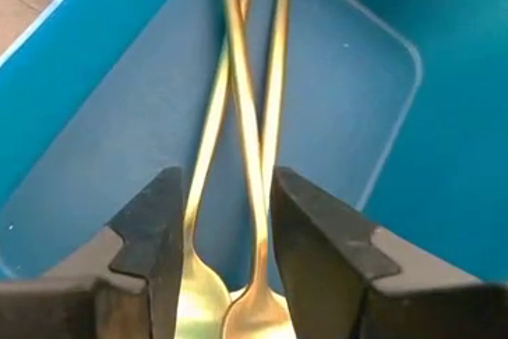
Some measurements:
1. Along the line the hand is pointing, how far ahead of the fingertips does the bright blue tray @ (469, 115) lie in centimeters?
5.9 centimeters
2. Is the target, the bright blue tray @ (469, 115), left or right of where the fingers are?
Right
